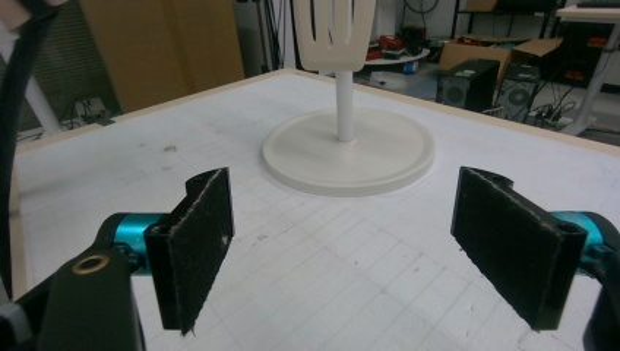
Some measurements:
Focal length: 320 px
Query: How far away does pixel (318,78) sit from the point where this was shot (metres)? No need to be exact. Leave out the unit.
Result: 0.67
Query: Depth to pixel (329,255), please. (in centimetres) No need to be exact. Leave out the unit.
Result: 25
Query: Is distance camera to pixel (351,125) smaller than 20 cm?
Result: No
